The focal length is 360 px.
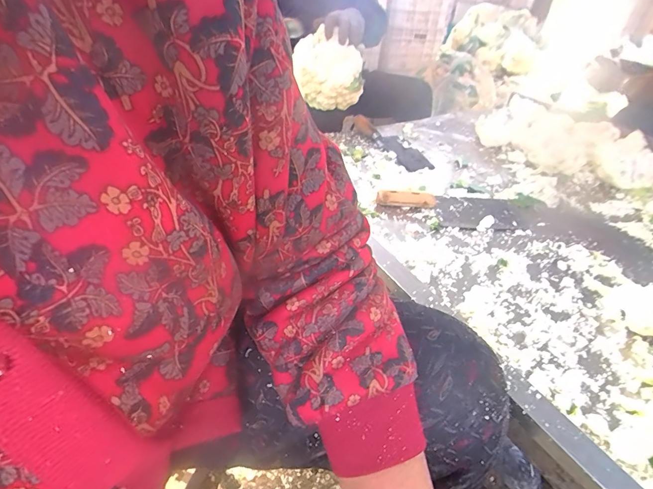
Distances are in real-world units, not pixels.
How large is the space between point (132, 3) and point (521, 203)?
0.815 metres

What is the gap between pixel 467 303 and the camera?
529 millimetres

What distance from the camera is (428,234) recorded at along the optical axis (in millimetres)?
666

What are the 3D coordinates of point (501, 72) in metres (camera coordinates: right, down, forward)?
(0.944, -0.923, 1.924)

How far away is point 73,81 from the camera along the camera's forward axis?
12.3 centimetres

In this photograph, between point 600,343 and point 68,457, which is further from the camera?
point 600,343

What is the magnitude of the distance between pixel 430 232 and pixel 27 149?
2.044 feet

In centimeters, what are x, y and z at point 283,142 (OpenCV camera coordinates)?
(-2.4, -5.7, 20.1)

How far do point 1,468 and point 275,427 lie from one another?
232 mm

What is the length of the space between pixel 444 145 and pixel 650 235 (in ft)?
1.706

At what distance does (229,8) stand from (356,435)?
9.95 inches

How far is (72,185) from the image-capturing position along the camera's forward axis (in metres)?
0.136

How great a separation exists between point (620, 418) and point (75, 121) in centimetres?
56.1

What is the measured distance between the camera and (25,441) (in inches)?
5.08

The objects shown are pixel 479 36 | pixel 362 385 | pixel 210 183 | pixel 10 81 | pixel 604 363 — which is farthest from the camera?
pixel 479 36

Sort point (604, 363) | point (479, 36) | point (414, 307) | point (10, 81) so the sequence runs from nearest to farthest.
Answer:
1. point (10, 81)
2. point (414, 307)
3. point (604, 363)
4. point (479, 36)

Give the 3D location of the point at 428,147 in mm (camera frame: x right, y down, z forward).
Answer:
(281, -266, 987)

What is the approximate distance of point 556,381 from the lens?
1.418 feet

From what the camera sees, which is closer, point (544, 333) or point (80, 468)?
point (80, 468)

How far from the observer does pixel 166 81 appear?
157mm

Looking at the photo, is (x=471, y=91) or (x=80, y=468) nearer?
(x=80, y=468)

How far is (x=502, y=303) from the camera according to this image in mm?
542

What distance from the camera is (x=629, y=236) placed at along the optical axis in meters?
0.753
